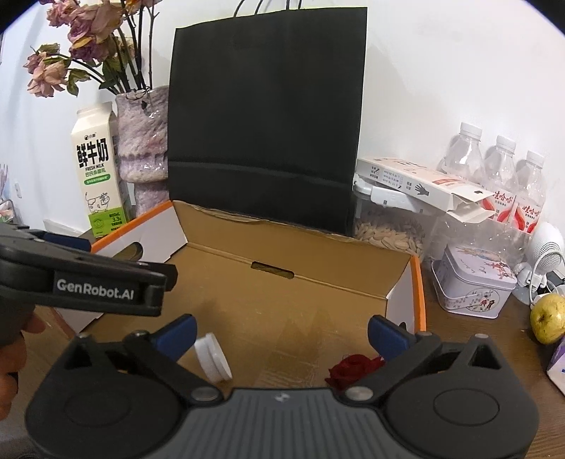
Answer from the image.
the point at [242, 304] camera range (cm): 28.5
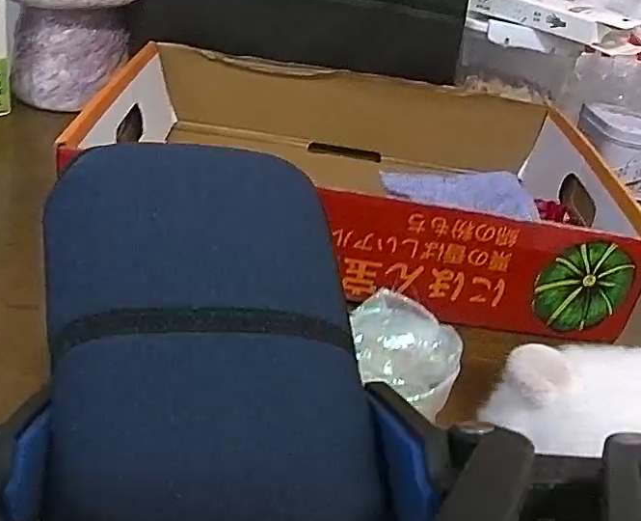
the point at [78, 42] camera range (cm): 54.5
